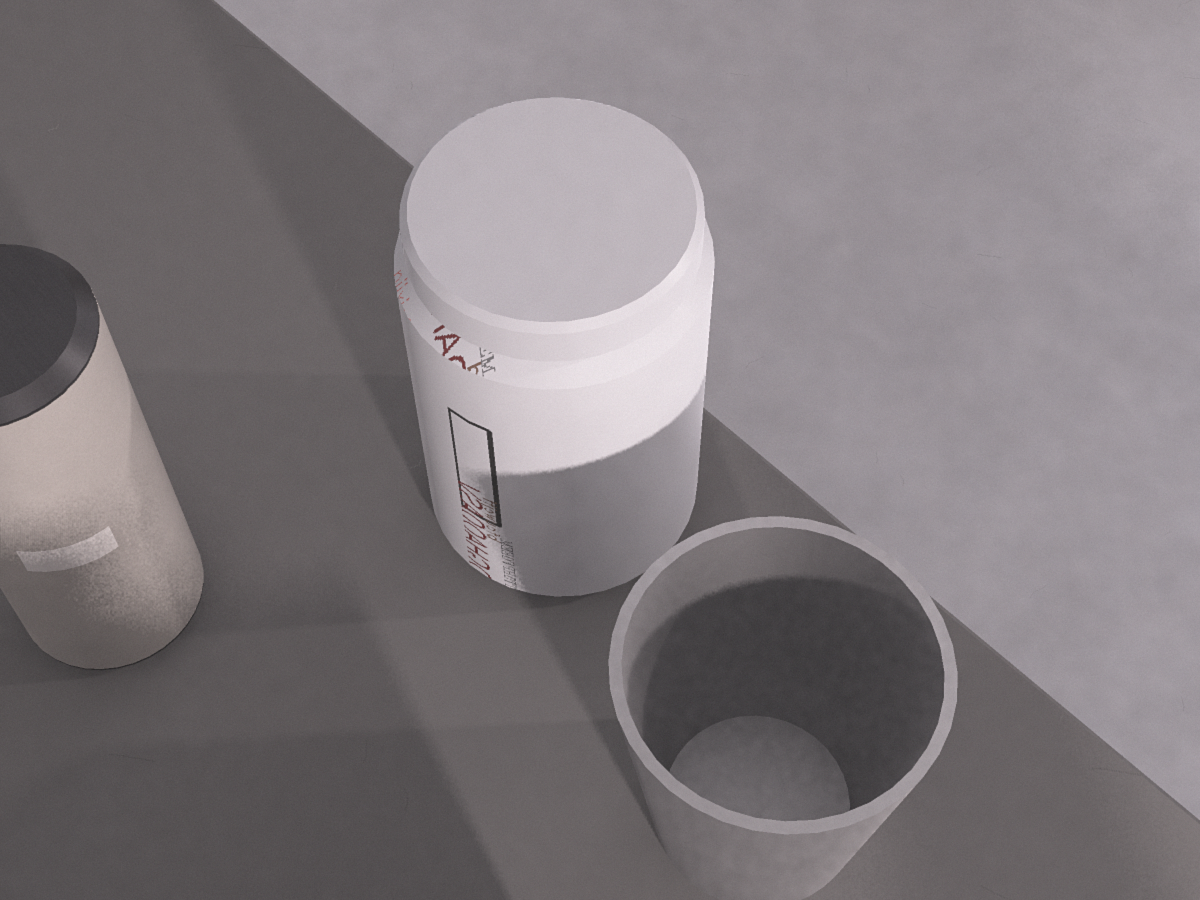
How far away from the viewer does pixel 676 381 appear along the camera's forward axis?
1.461ft

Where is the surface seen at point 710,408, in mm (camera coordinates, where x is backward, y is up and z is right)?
(-1315, 31, 82)

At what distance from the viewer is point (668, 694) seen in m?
0.46

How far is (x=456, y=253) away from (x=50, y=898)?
0.21m

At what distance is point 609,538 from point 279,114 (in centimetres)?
22.6

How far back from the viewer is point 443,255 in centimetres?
42.0

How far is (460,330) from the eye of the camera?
1.378ft

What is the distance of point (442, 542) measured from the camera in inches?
20.86

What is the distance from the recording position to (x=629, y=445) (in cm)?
45.3

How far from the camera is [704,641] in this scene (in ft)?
1.51

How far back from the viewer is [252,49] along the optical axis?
63.9 centimetres

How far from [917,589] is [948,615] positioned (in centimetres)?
10.0

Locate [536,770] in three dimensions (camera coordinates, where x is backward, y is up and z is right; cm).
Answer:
(-49.1, -8.9, -1.8)

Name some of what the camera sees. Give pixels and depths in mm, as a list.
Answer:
- jar [557,340]: 412 mm

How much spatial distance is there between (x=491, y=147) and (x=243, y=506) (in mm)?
158

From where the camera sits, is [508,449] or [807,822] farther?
[508,449]

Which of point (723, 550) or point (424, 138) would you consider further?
point (424, 138)
